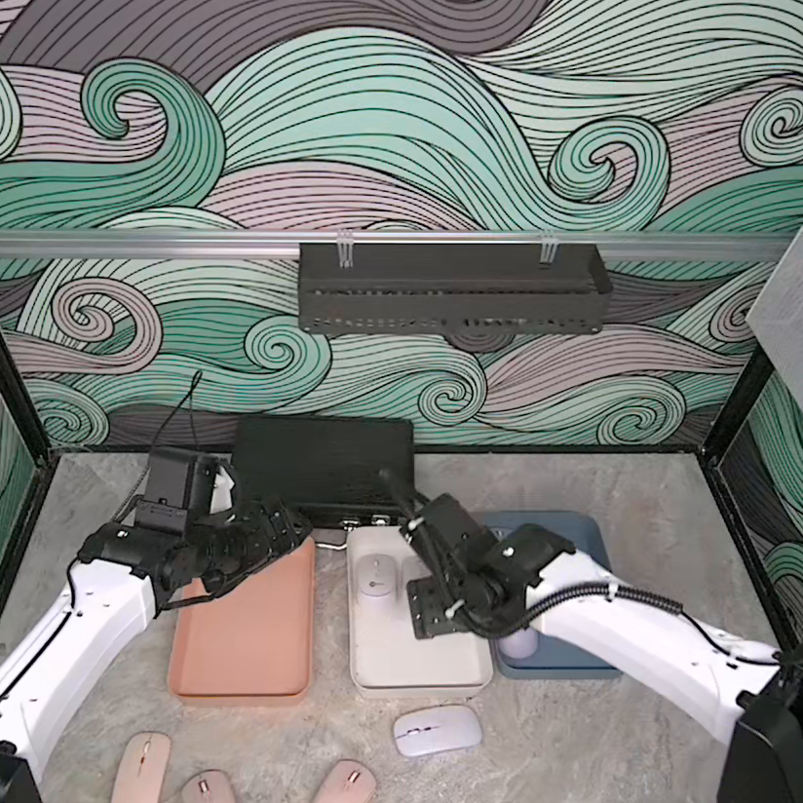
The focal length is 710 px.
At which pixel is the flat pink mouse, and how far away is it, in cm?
(142, 773), 85.8 cm
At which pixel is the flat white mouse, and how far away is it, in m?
(418, 730), 0.890 m
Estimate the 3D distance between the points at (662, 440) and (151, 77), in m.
0.991
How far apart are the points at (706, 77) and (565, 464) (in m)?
0.595
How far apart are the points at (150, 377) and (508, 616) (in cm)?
77.7
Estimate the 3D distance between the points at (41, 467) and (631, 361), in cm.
103.3
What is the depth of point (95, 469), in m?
1.217
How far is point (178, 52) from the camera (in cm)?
81.4
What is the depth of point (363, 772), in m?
0.860
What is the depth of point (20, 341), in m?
1.117
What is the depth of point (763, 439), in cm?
113.7
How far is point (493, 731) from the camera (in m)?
0.911
